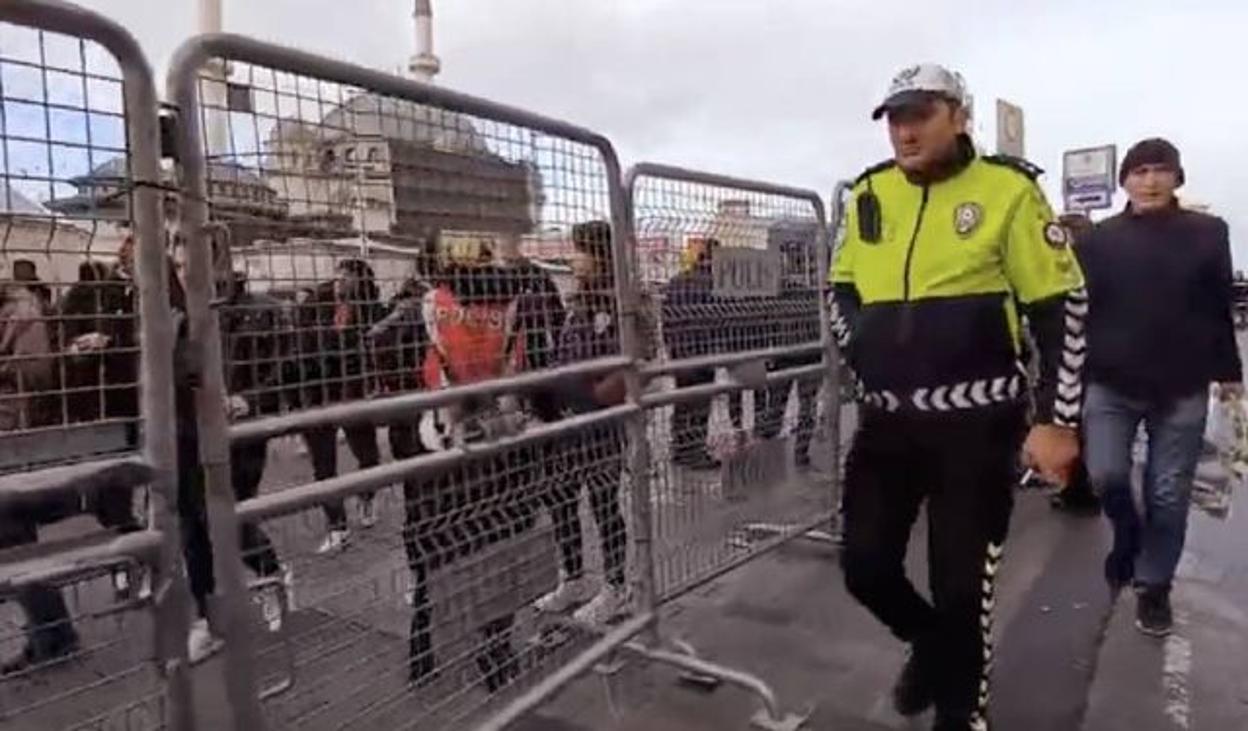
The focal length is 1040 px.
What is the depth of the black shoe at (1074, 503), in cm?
620.3
